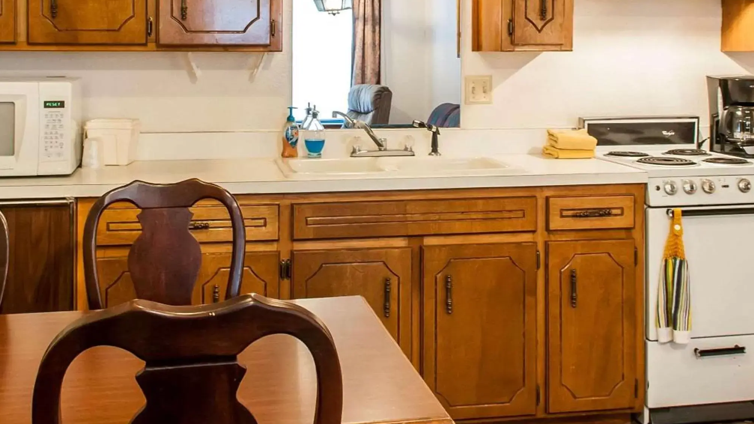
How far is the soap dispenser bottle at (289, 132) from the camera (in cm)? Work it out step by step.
Edges: (292, 106), (289, 157)
True span ≈ 20.4 cm
Apparent span = √((292 - 289)² + (157 - 106)²) = 51 px
Focal length ≈ 970 px
Distance from the camera = focal length · true span / apparent span = 970 · 20.4 / 51 = 388.0 cm
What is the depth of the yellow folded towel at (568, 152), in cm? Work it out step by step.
Edges: (542, 150), (594, 154)
True span ≈ 21.1 cm
Apparent span = √((594 - 542)² + (154 - 150)²) = 52 px
Distance from the camera = focal length · true span / apparent span = 970 · 21.1 / 52 = 393.6 cm
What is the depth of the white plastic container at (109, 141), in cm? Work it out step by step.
Edges: (84, 143), (137, 142)
True span ≈ 19.3 cm
Apparent span = √((137 - 84)² + (143 - 142)²) = 53 px
Distance from the camera = focal length · true span / apparent span = 970 · 19.3 / 53 = 353.2 cm
